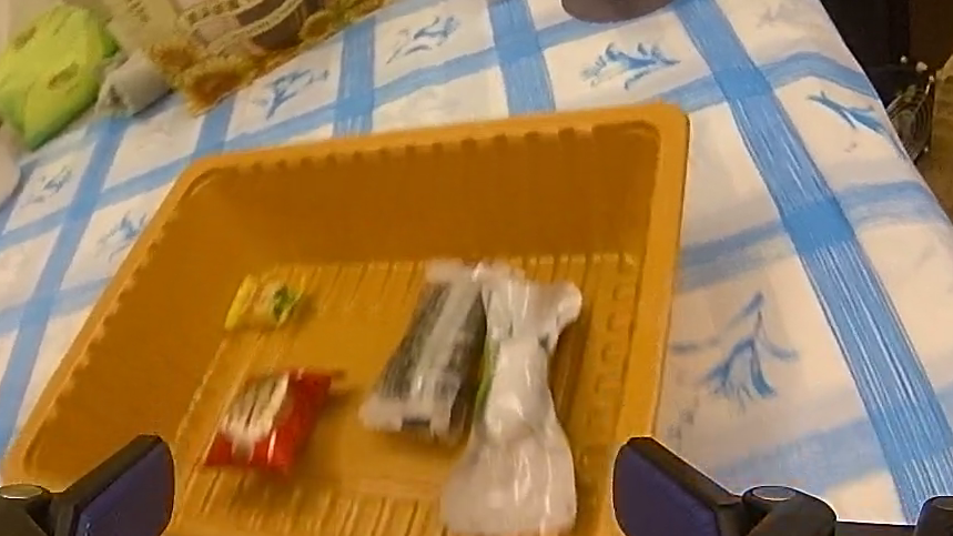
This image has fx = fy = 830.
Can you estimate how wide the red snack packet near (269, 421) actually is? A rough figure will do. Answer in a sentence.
The physical width of the red snack packet near (269, 421) comes out to 4 cm.

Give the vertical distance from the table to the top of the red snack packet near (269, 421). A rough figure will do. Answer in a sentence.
The top of the red snack packet near (269, 421) is 3 cm above the table.

